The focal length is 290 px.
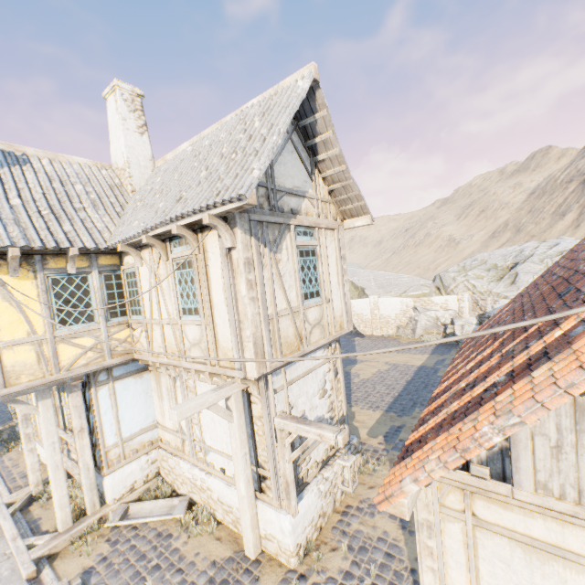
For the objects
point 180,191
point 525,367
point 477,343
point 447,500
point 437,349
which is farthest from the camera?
point 437,349

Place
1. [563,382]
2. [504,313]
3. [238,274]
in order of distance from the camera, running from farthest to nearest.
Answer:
1. [504,313]
2. [238,274]
3. [563,382]

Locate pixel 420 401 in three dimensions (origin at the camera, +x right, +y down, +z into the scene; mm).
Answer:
(5282, 4493, 12031)

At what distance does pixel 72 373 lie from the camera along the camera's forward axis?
688cm

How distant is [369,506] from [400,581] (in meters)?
1.74

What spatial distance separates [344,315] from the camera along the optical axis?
26.5ft

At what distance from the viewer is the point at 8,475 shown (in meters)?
10.1

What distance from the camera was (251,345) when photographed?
5.32 meters

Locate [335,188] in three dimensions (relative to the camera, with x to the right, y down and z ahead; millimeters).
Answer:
(1147, -2800, 7895)

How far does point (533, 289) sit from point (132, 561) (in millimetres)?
11140

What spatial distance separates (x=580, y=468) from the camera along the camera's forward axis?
2.98 meters

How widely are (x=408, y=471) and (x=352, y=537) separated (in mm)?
4358

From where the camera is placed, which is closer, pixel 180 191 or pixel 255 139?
pixel 255 139

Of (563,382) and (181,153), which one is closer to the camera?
(563,382)

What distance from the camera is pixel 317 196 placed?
24.6ft

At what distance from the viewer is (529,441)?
318cm

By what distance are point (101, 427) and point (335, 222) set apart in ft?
27.6

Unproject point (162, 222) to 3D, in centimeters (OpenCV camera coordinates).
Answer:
(-254, -136, 570)

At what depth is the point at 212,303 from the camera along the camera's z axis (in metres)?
5.73

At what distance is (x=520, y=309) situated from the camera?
20.3 feet

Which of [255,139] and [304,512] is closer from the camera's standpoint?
[255,139]

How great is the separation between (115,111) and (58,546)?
1187 centimetres

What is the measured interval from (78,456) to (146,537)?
2654 mm
